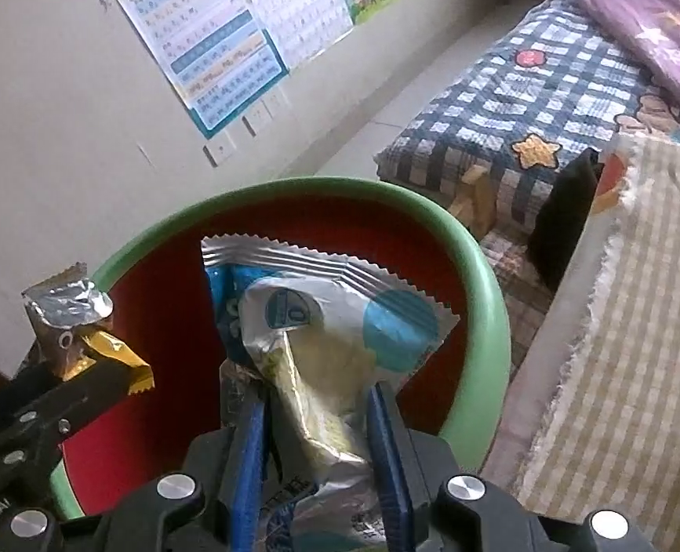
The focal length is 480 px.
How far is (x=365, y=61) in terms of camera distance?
1.808m

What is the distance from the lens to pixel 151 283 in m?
0.294

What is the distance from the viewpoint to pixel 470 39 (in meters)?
2.114

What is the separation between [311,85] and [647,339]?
165.7 centimetres

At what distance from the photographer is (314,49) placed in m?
1.618

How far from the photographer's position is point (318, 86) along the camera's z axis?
1.689 m

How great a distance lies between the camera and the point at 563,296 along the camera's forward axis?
234 mm

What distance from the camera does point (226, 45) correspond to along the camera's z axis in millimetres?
1373

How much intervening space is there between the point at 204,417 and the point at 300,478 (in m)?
0.261

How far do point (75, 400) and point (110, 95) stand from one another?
1.288 metres

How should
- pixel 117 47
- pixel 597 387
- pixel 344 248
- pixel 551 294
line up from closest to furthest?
pixel 597 387 < pixel 344 248 < pixel 551 294 < pixel 117 47

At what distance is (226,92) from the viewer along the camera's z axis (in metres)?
1.439

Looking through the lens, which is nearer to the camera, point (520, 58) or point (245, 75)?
point (520, 58)

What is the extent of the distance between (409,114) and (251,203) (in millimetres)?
1740

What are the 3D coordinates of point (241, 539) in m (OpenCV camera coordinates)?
(-0.015, 0.043, 0.069)

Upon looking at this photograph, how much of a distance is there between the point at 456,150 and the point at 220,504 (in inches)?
33.09

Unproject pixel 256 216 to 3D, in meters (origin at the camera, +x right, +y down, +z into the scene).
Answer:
(-0.052, -0.038, 0.296)

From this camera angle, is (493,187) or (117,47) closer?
(493,187)

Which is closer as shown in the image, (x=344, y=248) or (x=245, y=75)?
(x=344, y=248)

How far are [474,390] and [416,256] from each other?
105mm

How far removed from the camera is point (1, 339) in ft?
3.742

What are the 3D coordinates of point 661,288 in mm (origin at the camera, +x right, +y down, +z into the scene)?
(170, 6, 213)

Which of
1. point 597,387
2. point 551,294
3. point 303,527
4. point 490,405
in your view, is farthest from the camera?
point 551,294
